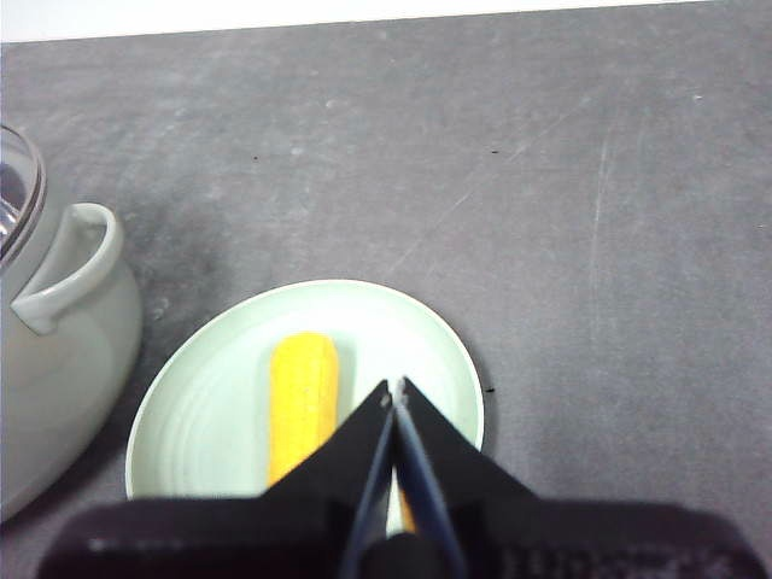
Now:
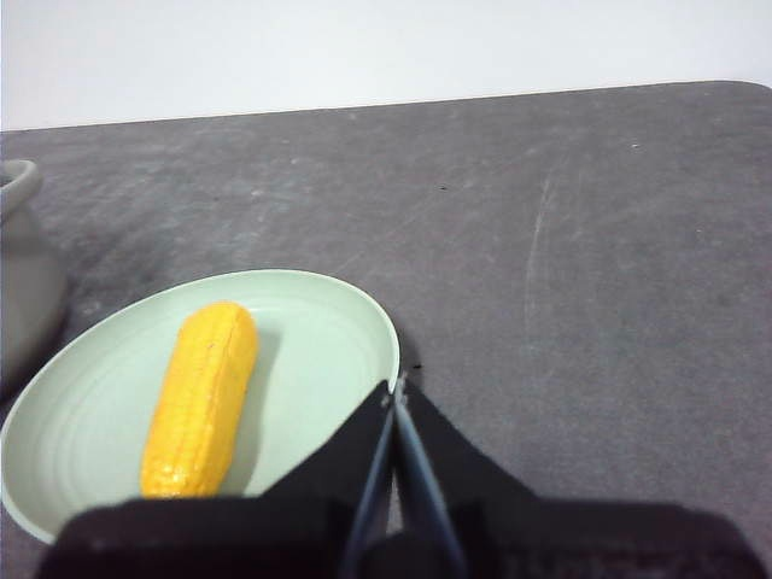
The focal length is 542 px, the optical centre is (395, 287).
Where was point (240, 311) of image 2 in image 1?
[324, 344]
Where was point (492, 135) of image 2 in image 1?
[541, 73]
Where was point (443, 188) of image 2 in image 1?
[494, 153]
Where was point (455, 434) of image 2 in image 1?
on the gripper
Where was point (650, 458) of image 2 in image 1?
[711, 501]
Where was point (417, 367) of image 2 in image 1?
[491, 390]
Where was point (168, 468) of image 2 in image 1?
hidden
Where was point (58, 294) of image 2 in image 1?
[139, 313]
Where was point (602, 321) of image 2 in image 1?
[666, 341]
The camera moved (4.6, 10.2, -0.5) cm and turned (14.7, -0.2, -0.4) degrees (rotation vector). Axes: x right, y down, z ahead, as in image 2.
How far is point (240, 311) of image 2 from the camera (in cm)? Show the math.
Match in image 1: (324, 344)
Lens distortion: small
With the camera's turn undone = (324, 344) rotated by (-14.7, 0.2, 0.4) degrees = (321, 491)
Disparity in y = 491 - 311 = 180 px
Pixels from centre = 491 - 287 = 204 px
Depth = (focal length * move down - pixels from centre * move ahead) / disparity = (542 * 10.2 - 204 * (-0.5)) / 180 = (5528.4 - (-102)) / 180 = 5630.4 / 180 = 31.3 cm
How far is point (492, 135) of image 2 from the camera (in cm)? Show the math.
Match in image 1: (541, 73)
Lens distortion: small
With the camera's turn undone = (541, 73) rotated by (-14.7, 0.2, 0.4) degrees = (535, 223)
Disparity in y = 223 - 135 = 88 px
Pixels from centre = 223 - 287 = -64 px
Depth = (focal length * move down - pixels from centre * move ahead) / disparity = (542 * 10.2 - (-64) * (-0.5)) / 88 = (5528.4 - 32) / 88 = 5496.4 / 88 = 62.5 cm
